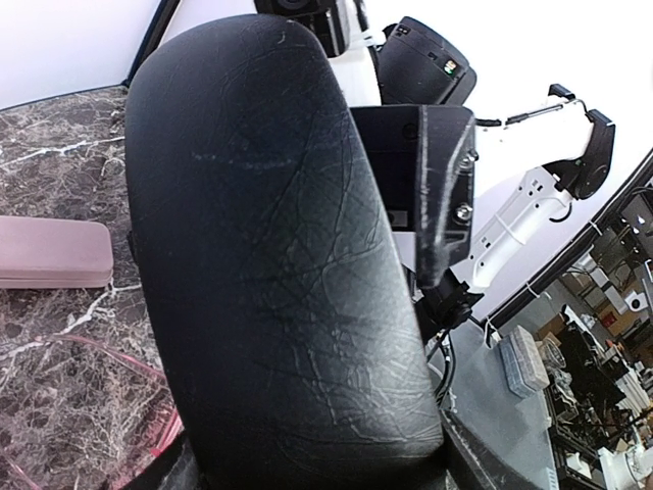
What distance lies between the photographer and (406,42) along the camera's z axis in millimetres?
193

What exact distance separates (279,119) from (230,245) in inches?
1.21

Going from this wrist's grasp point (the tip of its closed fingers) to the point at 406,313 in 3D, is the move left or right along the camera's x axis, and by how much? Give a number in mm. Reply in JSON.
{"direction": "right", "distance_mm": 17}

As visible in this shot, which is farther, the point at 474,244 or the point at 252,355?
the point at 474,244

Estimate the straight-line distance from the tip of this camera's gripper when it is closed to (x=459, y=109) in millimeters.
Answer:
125

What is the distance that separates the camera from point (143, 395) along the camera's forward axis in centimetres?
26.5

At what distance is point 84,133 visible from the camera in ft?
1.481

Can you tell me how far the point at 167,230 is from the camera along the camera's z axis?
0.074 meters

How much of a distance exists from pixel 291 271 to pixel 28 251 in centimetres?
32.1

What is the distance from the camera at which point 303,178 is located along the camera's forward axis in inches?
2.95

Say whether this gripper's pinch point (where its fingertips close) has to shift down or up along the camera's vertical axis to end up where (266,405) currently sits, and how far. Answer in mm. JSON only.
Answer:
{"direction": "up", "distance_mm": 21}

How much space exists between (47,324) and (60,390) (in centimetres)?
6.6

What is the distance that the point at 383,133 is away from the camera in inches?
5.62

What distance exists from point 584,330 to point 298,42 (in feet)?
12.767

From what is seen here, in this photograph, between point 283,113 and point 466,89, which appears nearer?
point 283,113

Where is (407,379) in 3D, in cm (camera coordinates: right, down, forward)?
(2.0, 2.9, 7.2)

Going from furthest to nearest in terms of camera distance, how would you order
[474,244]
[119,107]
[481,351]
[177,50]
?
[481,351] → [119,107] → [474,244] → [177,50]

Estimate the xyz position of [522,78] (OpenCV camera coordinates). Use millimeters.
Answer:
(374, -306, 513)

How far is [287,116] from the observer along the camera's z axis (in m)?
0.077

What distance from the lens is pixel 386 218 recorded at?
0.078m

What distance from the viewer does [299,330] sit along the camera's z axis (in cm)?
7.0

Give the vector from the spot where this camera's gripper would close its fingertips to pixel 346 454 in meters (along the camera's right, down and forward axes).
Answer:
(0.004, -0.008, -0.025)

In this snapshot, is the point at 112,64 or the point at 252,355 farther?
the point at 112,64

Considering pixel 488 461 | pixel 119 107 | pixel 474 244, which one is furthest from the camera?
pixel 119 107

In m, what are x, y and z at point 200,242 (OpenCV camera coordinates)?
(-0.025, -0.001, 0.073)

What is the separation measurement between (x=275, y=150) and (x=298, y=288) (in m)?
0.030

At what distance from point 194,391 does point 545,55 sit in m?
0.714
